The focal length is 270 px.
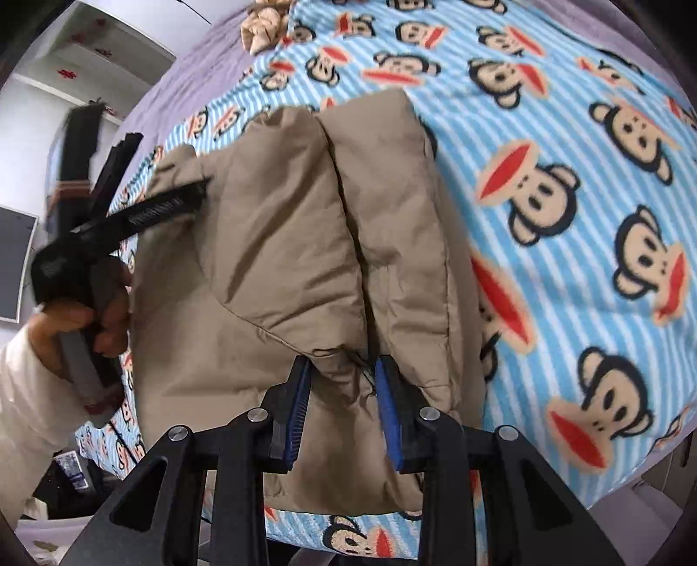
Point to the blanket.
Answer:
(566, 173)

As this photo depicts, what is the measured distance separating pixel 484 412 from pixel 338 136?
0.194m

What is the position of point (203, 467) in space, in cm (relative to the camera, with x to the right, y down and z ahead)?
(-4.3, 5.3, 6.3)

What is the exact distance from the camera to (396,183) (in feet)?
0.387

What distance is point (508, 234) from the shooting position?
0.157 meters

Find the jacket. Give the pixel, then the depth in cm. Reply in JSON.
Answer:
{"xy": [283, 243], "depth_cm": 12.6}

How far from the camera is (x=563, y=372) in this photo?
124mm

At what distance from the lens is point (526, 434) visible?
12.7 centimetres

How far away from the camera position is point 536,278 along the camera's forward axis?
0.143 metres

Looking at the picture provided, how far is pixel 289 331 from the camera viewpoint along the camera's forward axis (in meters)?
0.121

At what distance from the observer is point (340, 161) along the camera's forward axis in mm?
139

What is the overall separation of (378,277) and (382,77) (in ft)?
0.835

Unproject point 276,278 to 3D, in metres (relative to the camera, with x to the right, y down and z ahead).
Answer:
(-0.031, -0.009, 0.124)

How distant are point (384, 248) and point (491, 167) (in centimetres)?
13.2

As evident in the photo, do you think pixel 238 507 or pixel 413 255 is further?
pixel 413 255

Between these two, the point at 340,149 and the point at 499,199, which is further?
the point at 499,199

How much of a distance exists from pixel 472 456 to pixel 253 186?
0.484 feet

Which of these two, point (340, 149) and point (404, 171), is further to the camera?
point (340, 149)

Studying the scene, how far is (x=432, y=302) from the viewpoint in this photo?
11.0 centimetres
